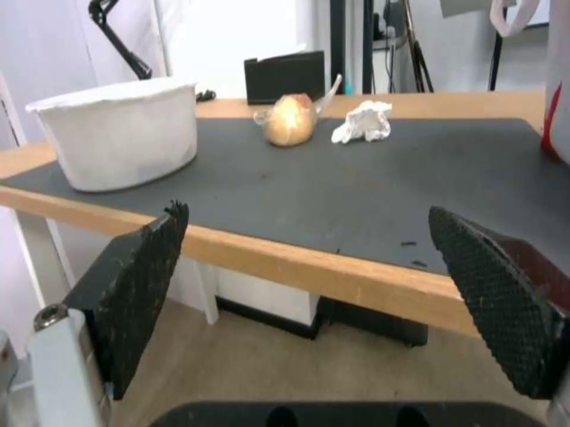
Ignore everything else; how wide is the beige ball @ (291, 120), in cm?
8.4 cm

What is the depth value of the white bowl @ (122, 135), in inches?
14.5 in

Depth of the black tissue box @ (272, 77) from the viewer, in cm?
84.1 cm

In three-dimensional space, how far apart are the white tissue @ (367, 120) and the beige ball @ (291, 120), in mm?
120 mm

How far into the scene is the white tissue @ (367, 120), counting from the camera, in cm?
45.5 cm

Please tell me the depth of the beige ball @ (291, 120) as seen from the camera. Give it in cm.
46.7 cm

